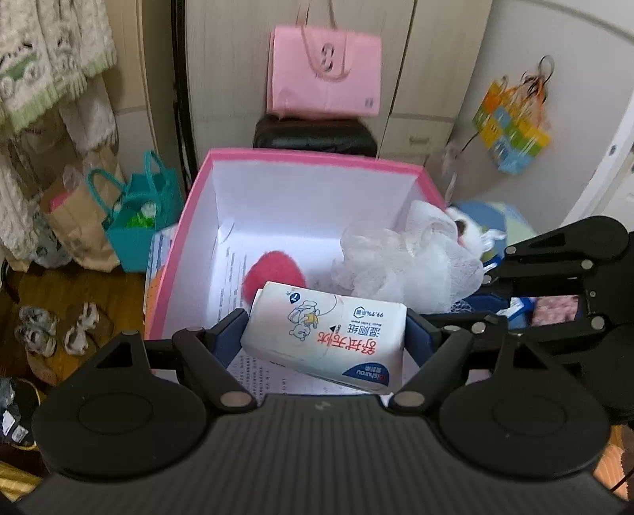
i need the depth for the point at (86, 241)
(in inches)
26.7 inches, roughly.

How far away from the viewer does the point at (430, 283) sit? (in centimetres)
Somewhere near 13.5 centimetres.

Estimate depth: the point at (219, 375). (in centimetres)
About 7.1 centimetres from the camera.

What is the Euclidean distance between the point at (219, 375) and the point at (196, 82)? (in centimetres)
Close to 88.3 centimetres.

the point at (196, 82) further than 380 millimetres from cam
yes

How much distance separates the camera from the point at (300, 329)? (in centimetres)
Approximately 13.3 centimetres.

